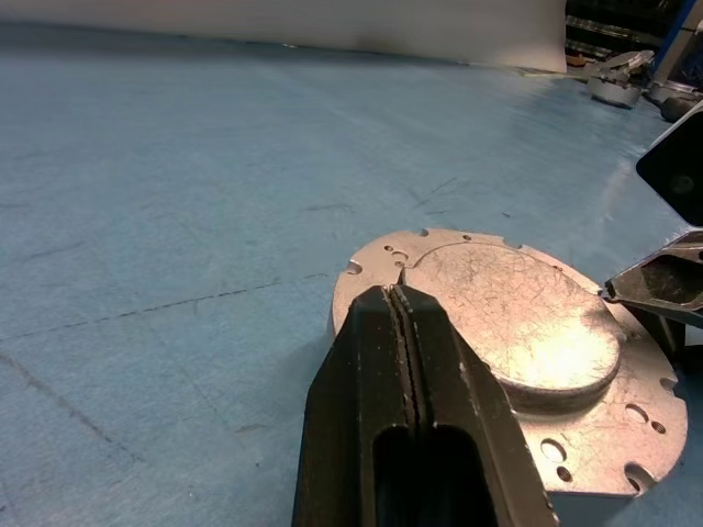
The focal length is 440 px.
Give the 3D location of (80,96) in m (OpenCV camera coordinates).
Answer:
(-0.185, -0.118, 0.292)

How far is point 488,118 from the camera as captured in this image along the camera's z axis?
48.2 centimetres

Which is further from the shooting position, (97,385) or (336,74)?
(336,74)

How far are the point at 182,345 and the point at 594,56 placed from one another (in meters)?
1.359

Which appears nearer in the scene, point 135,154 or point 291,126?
point 135,154

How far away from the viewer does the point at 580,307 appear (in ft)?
0.416

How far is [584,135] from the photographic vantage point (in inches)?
20.03

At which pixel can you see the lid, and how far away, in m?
[516,318], 0.119 m

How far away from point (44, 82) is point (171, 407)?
298 millimetres

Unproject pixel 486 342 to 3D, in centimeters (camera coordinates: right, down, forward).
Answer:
(3.3, 1.8, 10.6)

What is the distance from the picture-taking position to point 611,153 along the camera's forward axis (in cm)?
46.5

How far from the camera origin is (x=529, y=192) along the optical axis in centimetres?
31.4

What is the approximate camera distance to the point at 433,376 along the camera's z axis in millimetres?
67

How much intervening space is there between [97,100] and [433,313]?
310 mm

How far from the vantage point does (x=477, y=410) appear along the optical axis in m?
0.063

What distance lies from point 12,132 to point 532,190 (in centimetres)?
33.0

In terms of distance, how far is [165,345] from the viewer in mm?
135

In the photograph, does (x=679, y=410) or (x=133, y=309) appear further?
(x=133, y=309)
